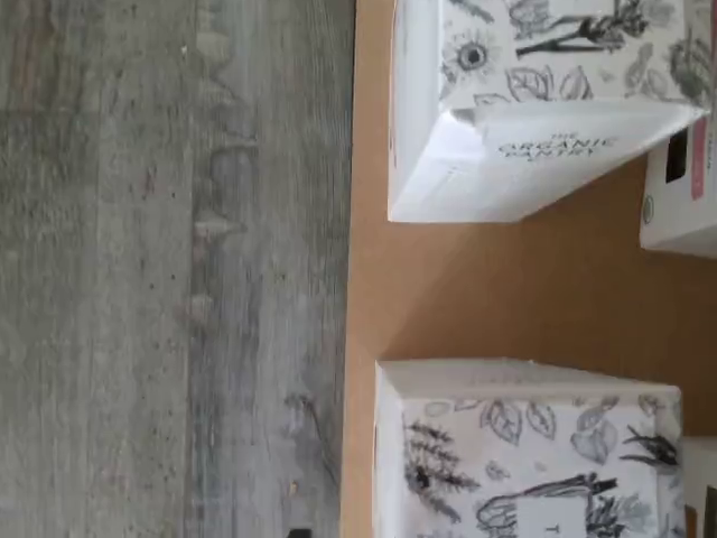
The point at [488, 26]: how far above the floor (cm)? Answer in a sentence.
It's 25.6 centimeters up.

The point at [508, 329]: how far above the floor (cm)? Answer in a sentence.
Its height is 7.6 centimeters.

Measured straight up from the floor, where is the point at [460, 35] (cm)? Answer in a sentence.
Its height is 25.4 centimeters.

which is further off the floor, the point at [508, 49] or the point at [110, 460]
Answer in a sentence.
The point at [508, 49] is higher.

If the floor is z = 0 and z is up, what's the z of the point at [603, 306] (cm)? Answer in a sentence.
It's 8.0 centimeters up.

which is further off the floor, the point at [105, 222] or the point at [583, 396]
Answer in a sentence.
It's the point at [583, 396].

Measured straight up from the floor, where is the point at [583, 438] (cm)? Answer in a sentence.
Its height is 26.2 centimeters.

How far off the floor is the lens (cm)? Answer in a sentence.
The camera is at 40.6 centimeters.

